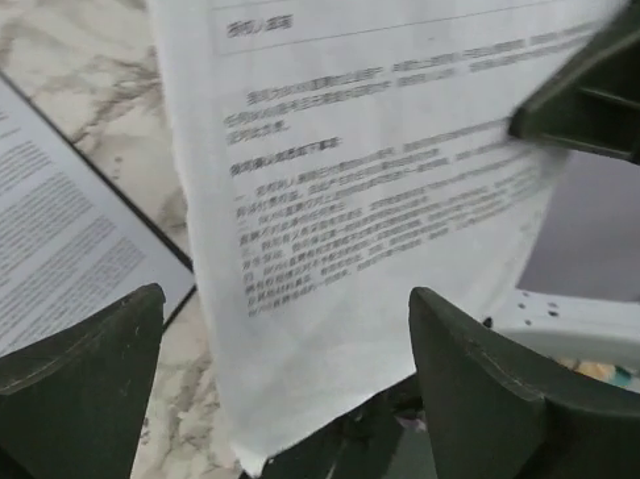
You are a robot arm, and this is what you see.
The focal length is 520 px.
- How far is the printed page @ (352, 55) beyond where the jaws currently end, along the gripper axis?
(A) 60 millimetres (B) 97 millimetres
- (A)
